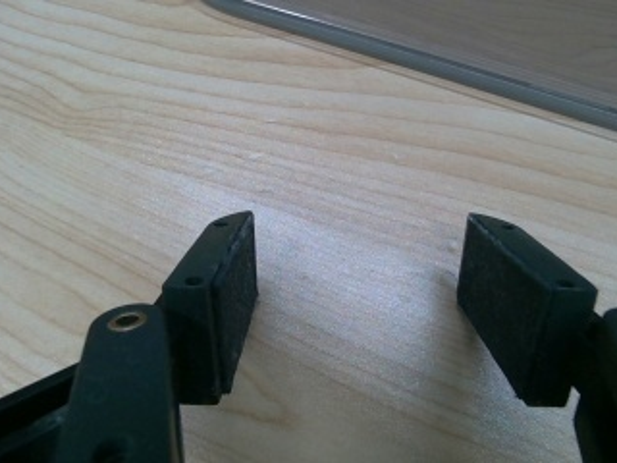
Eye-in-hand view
Prompt: Is distance camera to the point at (365, 284) smaller than 14 centimeters?
Response: Yes.

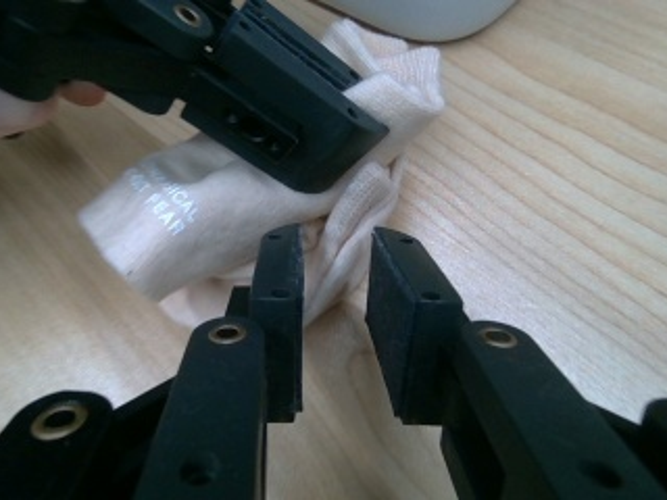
Prompt: Is distance camera to the point at (180, 42) smaller than 18 centimeters?
Response: Yes.

